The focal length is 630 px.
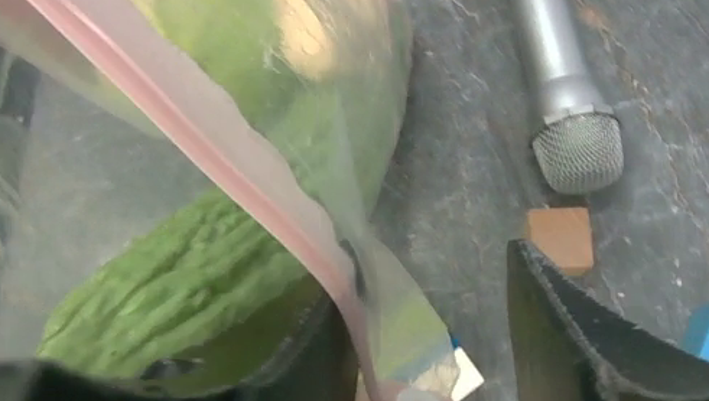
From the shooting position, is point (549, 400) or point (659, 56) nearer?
point (549, 400)

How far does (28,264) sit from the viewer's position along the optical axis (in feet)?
1.167

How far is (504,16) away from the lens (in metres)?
0.371

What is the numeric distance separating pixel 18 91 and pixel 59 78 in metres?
0.024

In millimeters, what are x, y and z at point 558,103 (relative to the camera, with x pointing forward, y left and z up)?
(307, -104, 50)

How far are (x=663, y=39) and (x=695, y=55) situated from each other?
0.84 inches

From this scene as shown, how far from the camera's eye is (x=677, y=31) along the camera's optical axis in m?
0.357

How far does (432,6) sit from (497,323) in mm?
195

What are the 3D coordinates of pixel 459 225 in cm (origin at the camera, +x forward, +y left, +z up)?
(33.7, -5.8, -1.4)

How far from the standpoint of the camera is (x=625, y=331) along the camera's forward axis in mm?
86

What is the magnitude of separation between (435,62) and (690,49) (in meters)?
0.157

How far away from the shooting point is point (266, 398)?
0.219 ft

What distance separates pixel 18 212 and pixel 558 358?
0.352 m

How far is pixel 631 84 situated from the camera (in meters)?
0.350

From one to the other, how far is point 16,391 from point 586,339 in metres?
0.068

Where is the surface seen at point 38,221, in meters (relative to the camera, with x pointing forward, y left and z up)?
(0.362, 0.168, -0.011)

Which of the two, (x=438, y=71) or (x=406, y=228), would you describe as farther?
(x=438, y=71)

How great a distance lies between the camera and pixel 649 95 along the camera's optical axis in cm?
34.6

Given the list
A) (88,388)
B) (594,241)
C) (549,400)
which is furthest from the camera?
(594,241)

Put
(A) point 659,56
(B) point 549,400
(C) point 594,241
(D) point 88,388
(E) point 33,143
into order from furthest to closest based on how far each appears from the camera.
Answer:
1. (E) point 33,143
2. (A) point 659,56
3. (C) point 594,241
4. (B) point 549,400
5. (D) point 88,388

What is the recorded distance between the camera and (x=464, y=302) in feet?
1.065

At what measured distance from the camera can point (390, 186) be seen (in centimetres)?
34.7
